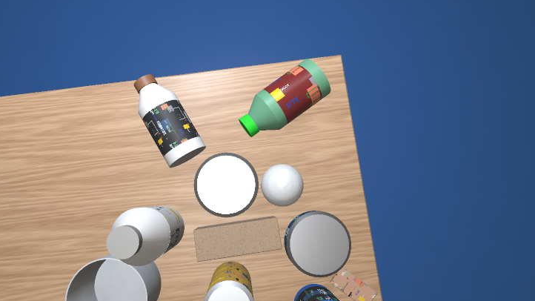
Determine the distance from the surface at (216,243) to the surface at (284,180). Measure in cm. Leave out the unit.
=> 11.6
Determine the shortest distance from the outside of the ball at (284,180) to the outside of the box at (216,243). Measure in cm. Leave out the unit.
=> 1.5
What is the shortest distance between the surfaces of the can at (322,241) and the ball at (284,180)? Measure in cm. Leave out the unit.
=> 1.9
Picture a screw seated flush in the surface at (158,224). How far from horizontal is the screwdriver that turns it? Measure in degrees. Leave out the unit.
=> 25
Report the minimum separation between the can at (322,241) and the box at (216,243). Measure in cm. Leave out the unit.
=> 0.8
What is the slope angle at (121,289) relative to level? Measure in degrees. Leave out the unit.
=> 0
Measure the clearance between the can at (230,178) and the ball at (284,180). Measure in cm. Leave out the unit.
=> 0.7
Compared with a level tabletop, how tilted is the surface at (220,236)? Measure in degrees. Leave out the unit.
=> 0
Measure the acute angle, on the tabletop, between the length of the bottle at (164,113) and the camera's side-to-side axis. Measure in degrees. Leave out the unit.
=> 59
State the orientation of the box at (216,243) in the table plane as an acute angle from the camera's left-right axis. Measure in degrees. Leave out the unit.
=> 9
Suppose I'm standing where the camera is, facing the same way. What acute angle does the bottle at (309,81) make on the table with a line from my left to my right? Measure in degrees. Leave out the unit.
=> 37
